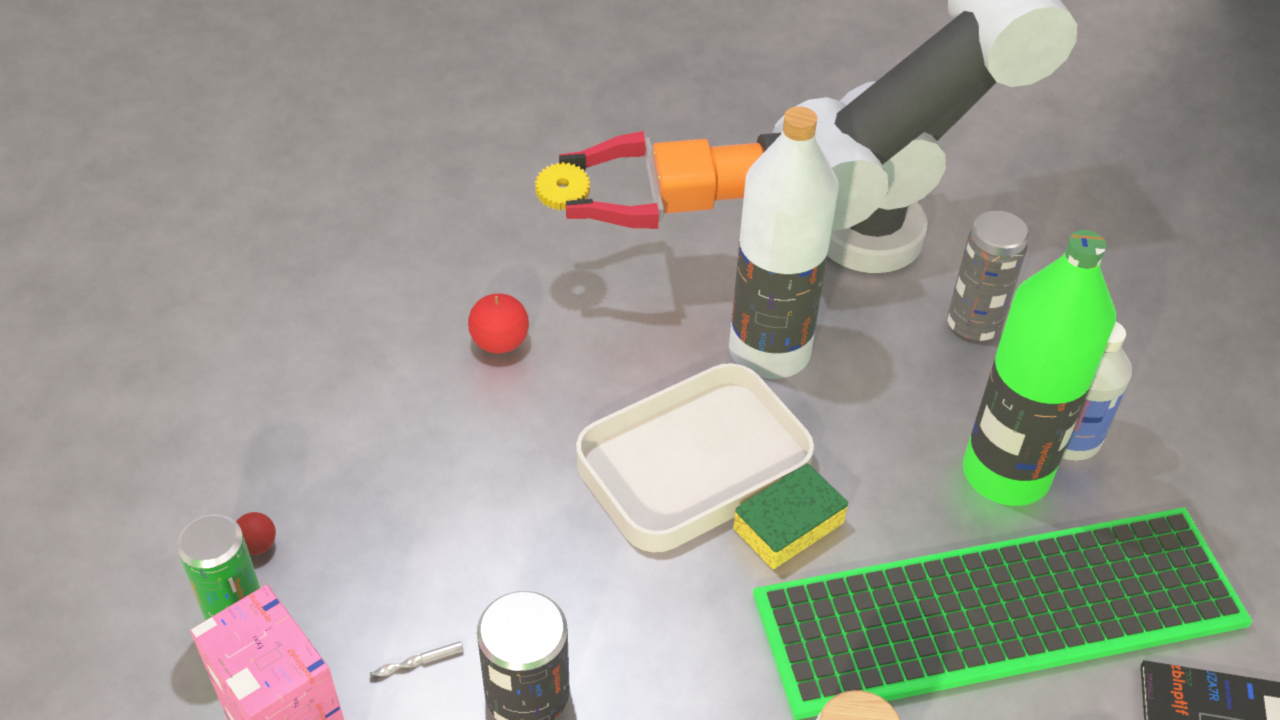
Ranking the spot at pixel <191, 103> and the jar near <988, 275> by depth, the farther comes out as the spot at pixel <191, 103>.
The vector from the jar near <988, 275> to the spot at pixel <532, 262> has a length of 0.5 m.
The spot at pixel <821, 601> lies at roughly 1.3 m from the camera.
